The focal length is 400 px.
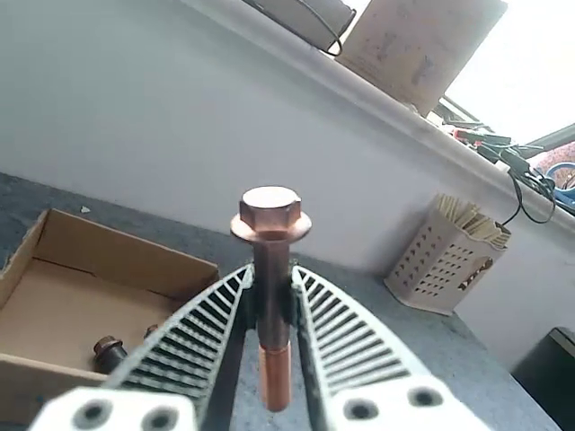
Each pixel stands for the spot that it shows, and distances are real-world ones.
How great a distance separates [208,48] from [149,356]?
0.404 meters

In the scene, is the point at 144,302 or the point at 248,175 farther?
the point at 248,175

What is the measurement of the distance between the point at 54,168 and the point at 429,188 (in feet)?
1.755

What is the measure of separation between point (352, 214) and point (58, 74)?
0.425m

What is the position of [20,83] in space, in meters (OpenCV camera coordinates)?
(-0.255, -0.126, 0.387)

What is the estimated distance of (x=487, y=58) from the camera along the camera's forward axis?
5.088 feet

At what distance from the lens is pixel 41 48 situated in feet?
1.239

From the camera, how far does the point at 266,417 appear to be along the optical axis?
331 millimetres

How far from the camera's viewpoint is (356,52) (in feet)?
2.076

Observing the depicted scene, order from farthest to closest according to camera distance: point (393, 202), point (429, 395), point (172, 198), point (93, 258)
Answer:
point (393, 202)
point (172, 198)
point (93, 258)
point (429, 395)

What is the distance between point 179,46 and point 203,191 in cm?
17.4

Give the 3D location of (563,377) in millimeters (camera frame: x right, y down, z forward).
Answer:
(842, 492, 1232)

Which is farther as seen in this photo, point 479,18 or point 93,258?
point 479,18

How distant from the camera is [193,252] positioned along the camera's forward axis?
483mm

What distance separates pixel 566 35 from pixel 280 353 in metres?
1.997

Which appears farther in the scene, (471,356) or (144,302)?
(471,356)

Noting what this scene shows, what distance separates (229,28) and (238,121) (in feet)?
0.337

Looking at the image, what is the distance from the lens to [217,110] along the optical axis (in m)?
0.470

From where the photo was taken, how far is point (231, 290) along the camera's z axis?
114mm

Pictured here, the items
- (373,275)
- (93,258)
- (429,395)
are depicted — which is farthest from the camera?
(373,275)

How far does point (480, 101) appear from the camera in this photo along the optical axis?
5.393 ft

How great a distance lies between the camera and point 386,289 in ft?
2.324

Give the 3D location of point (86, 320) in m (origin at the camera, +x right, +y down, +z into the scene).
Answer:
(-0.157, 0.081, 0.319)
